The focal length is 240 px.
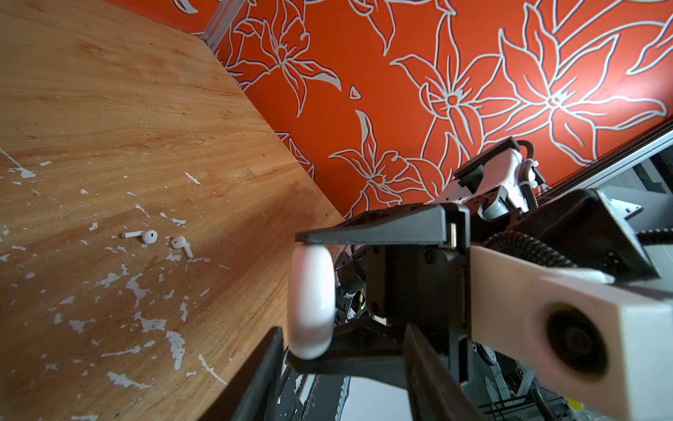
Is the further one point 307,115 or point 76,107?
point 307,115

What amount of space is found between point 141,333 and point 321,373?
24.7 cm

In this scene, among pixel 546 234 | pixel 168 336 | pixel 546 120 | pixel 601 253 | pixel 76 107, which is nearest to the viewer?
pixel 601 253

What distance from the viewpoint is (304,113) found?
30.97 inches

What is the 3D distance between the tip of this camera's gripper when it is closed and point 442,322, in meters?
0.07

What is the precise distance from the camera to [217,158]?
0.48 metres

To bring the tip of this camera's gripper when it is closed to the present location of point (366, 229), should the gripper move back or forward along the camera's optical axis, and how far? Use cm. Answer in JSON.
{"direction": "forward", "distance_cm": 2.4}

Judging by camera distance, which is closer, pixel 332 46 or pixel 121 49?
pixel 121 49

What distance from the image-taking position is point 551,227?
15.8 cm

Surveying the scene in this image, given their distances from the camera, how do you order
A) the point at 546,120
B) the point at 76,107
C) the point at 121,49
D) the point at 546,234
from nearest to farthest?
1. the point at 546,234
2. the point at 76,107
3. the point at 121,49
4. the point at 546,120

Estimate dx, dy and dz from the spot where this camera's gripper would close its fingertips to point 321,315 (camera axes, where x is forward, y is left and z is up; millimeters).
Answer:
(4, 8, 7)

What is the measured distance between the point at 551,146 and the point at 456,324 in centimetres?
75.7

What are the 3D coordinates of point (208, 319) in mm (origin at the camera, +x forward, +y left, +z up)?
(299, 169, -139)

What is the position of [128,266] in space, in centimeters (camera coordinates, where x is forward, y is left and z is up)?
(26.7, 24.2, -6.8)

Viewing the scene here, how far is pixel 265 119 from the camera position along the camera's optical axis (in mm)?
823

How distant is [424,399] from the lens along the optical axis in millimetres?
78

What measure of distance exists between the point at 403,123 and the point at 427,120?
7.0 cm

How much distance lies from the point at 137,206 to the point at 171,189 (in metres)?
0.06

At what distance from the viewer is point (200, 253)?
0.34 metres

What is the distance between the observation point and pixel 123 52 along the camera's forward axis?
445mm

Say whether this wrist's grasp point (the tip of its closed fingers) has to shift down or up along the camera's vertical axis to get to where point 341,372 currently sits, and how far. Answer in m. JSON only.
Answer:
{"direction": "down", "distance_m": 0.023}

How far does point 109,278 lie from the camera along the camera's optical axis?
0.816 feet

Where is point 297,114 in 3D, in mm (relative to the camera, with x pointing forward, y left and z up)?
(793, 150, 275)

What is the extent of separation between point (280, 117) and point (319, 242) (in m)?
0.78

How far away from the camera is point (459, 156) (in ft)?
2.33

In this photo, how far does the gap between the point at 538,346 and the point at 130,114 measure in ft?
1.78

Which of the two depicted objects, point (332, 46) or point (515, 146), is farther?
point (332, 46)
